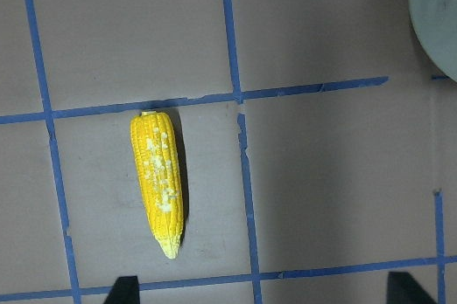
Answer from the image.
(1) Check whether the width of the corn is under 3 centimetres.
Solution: Nope.
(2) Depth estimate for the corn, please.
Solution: 46.1 centimetres.
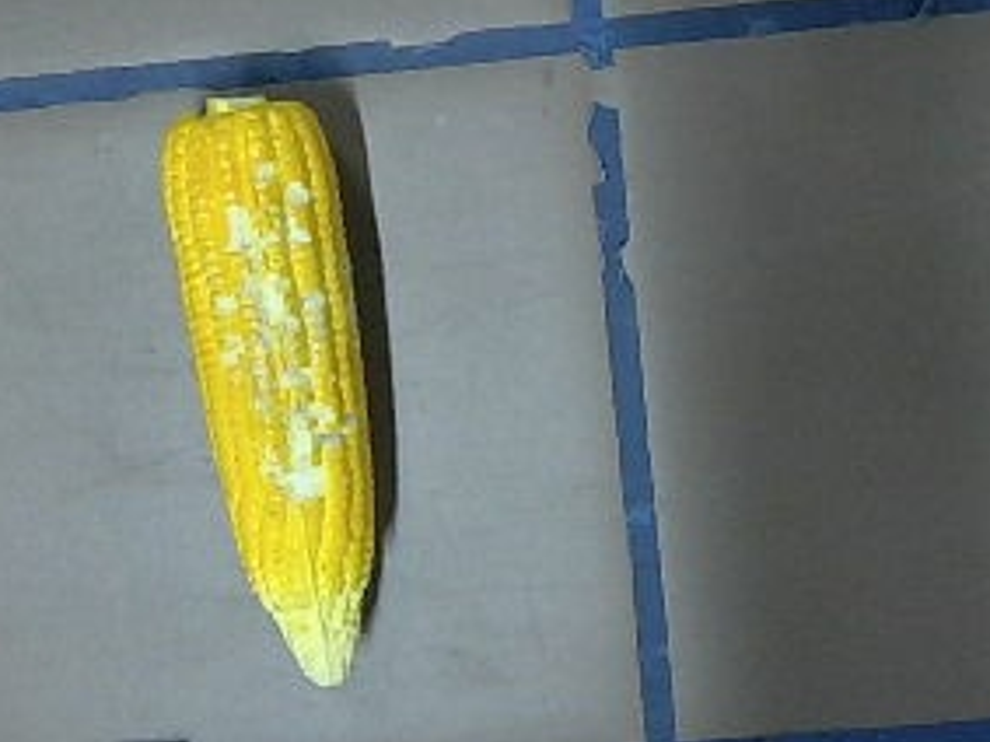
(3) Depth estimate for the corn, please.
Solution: 46.3 centimetres.
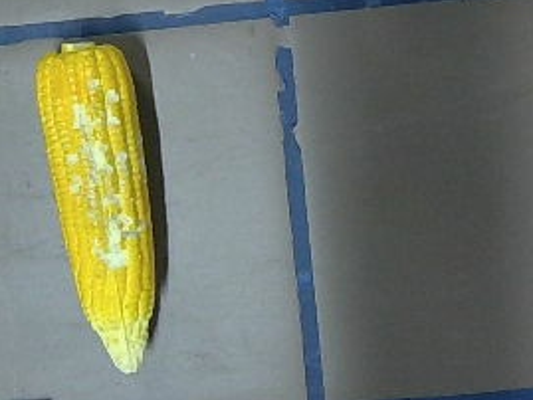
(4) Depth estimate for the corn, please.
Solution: 46.7 centimetres.
